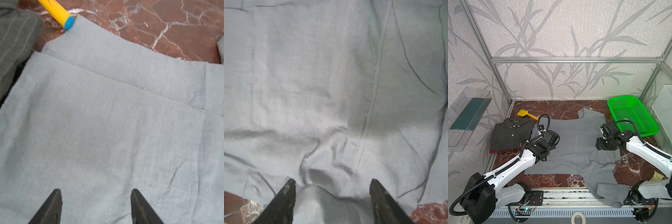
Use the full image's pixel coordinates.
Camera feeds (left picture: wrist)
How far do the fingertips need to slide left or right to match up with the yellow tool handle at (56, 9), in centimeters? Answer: 7.0 centimeters left
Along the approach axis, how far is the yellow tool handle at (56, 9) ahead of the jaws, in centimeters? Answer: 25.1 centimeters
